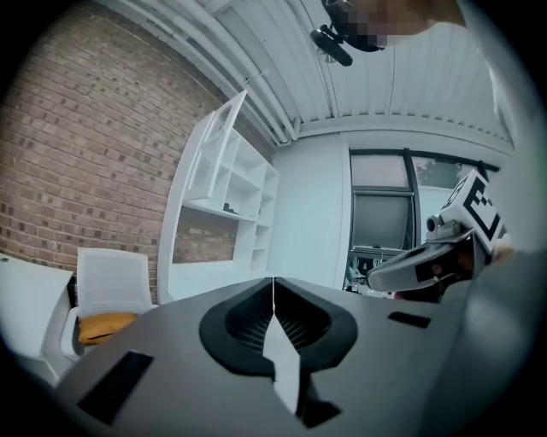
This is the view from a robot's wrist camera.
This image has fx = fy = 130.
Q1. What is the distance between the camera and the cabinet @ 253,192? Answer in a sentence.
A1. Seen from the camera, the cabinet @ 253,192 lies at a depth of 50.3 in.

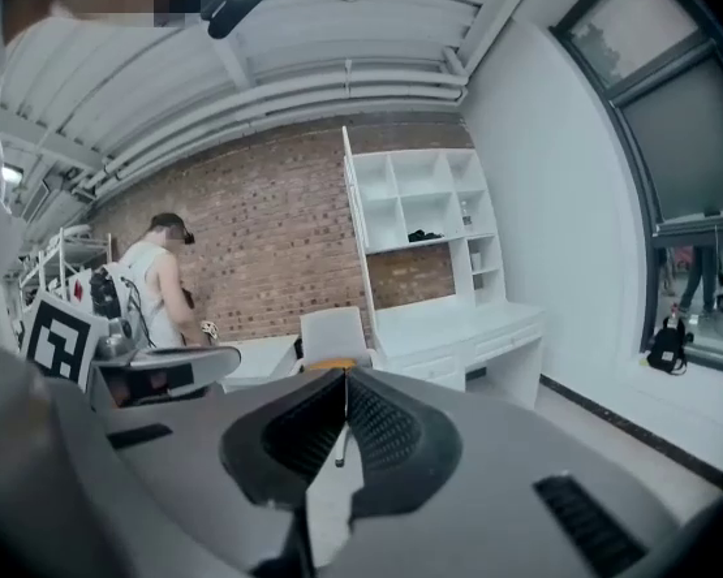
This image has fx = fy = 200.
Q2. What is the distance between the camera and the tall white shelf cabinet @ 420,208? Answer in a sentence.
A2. Seen from the camera, the tall white shelf cabinet @ 420,208 lies at a depth of 56.4 in.

